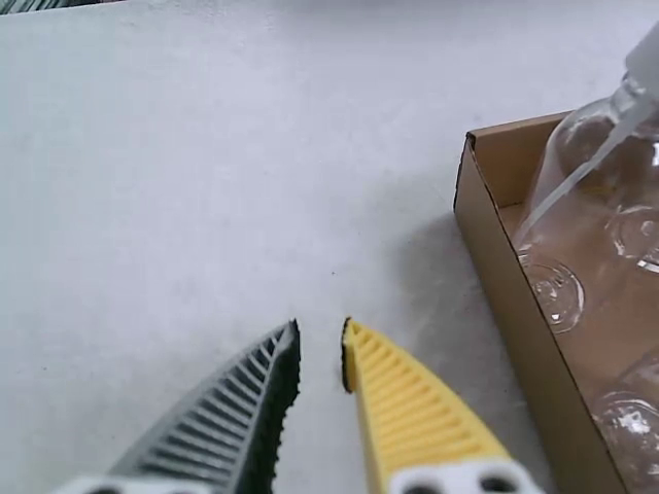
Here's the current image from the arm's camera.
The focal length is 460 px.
Prompt: So which is further, pixel x=509, y=91 or pixel x=443, y=262?
[A] pixel x=443, y=262 [B] pixel x=509, y=91
Response: [B] pixel x=509, y=91

Prompt: So which is further, pixel x=87, y=436 or pixel x=41, y=74?
[A] pixel x=87, y=436 [B] pixel x=41, y=74
Response: [B] pixel x=41, y=74

Prompt: Estimate depth: pixel x=563, y=125.
[A] 14.5cm [B] 26.4cm [C] 7.9cm
Response: [A] 14.5cm

